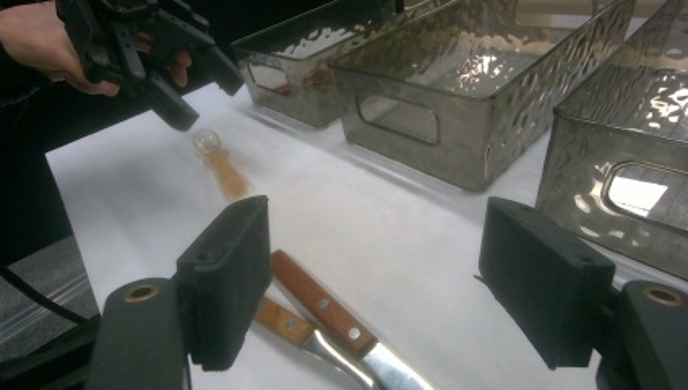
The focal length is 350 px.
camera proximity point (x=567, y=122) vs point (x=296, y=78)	Point (x=567, y=122)
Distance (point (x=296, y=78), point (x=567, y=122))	25.0 centimetres
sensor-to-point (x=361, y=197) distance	28.1 centimetres
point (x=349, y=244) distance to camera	24.7 centimetres
